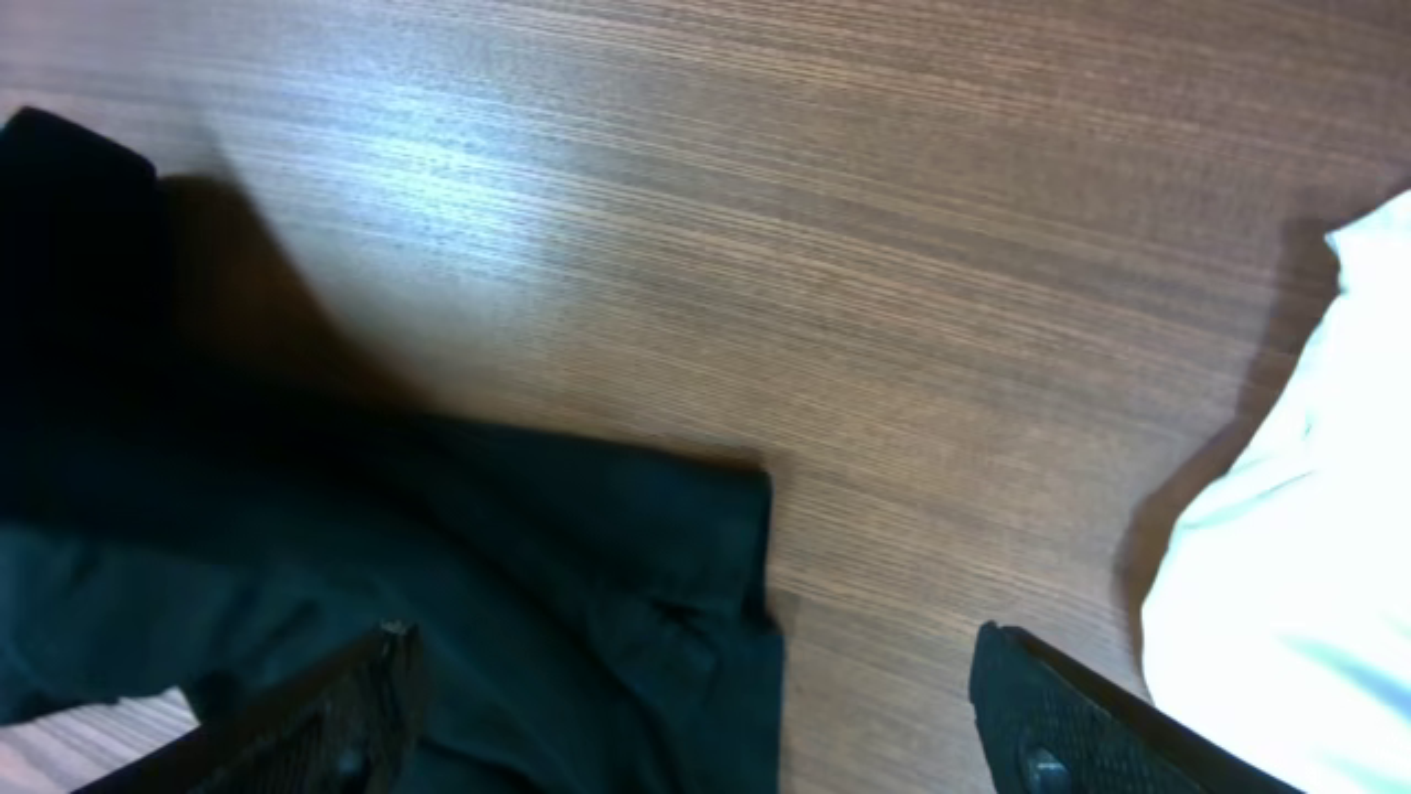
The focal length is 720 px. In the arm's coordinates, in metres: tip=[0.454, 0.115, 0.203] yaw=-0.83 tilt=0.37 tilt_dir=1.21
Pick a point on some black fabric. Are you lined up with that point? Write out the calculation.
Black fabric: pixel (243, 517)
Where the gripper would land: (788, 429)
Offset right in the picture: about -0.230 m
Offset up in the picture: about -0.039 m
Picture right, in the arm's axes = (cos(yaw), sin(yaw)) = (cos(-0.83), sin(-0.83)) = (0.675, -0.738)
Picture up, in the arm's axes = (-sin(yaw), cos(yaw)) = (0.738, 0.675)
Move = offset right * picture right + offset up * picture up = -0.230 * (0.675, -0.738) + (-0.039) * (0.738, 0.675) = (-0.184, 0.143) m
Goal = tip + move = (0.454, 0.115) + (-0.184, 0.143) = (0.270, 0.258) m
Length of the move = sqrt((-0.184)^2 + 0.143^2) = 0.233 m
Lined up (within 0.02 m)? 0.233 >= 0.02, so no
